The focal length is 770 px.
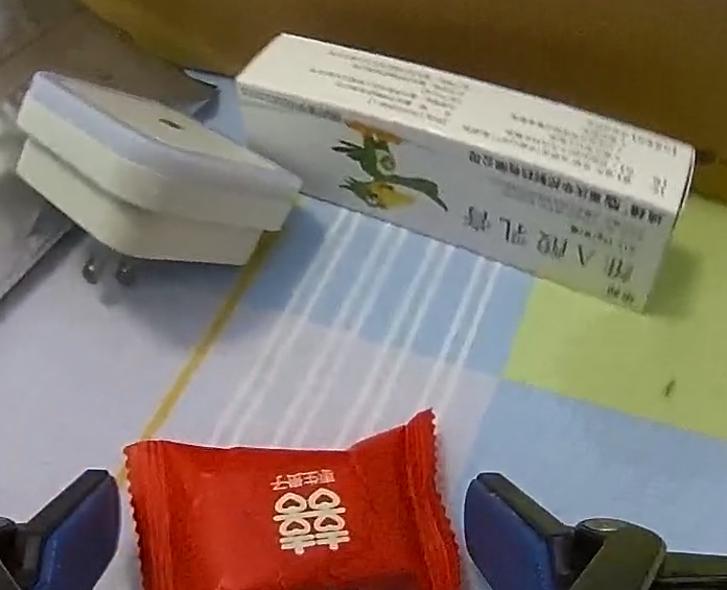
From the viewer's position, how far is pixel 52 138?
7.04 inches

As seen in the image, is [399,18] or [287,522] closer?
[287,522]

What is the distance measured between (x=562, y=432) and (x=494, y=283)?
0.05 metres

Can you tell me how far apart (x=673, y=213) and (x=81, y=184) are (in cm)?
14.1

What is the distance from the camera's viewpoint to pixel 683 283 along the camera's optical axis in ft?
0.68

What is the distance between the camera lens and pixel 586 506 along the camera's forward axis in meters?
0.17

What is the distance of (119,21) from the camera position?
26.7 centimetres

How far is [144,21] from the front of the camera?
0.863 ft

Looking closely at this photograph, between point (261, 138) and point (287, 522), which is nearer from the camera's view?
point (287, 522)

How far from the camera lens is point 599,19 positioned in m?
0.19

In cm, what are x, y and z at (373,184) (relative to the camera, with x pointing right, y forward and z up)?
(0.3, 21.6, 3.1)

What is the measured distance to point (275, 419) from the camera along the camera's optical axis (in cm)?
18.8

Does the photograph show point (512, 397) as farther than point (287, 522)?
Yes

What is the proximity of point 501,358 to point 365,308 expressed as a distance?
0.126 ft

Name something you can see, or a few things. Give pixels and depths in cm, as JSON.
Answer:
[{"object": "red candy", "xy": [294, 533], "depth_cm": 13.2}]

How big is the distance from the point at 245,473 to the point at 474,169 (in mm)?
100

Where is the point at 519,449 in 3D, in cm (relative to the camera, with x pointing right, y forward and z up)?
(3.7, 18.0, -3.6)

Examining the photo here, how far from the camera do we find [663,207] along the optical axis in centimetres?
17.5
